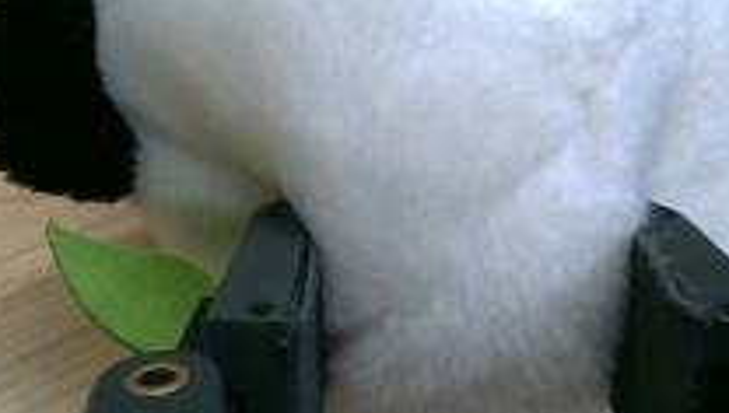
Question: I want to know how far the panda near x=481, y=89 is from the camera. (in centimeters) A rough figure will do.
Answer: 8

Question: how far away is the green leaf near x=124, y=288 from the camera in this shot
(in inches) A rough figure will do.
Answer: 5

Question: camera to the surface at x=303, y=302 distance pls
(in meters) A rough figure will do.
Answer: 0.08

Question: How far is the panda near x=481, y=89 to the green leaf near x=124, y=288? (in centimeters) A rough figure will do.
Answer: 7

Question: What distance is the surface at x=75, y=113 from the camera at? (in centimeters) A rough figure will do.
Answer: 11

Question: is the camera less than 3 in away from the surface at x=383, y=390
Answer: No.

